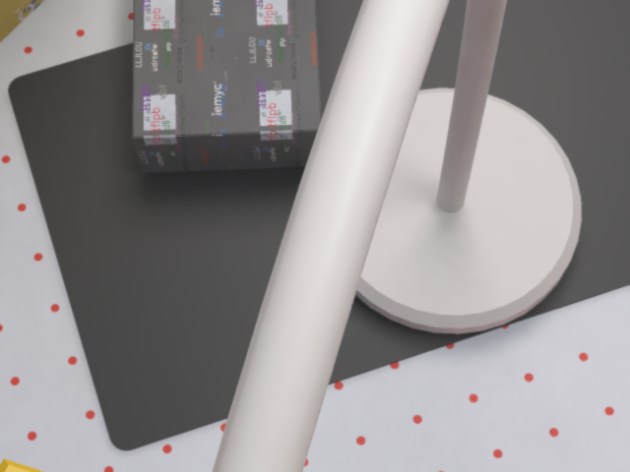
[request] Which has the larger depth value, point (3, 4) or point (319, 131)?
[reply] Looking at point (3, 4) and point (319, 131), the one further back is point (3, 4).
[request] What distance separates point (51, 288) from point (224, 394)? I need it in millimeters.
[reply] The actual distance between point (51, 288) and point (224, 394) is close to 105 millimetres.
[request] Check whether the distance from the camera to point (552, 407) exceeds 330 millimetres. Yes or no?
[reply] Yes.
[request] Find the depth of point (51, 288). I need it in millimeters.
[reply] The distance from the camera to point (51, 288) comes out to 714 millimetres.
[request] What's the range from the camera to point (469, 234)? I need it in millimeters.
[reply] The distance between the lens and point (469, 234) is 702 millimetres.
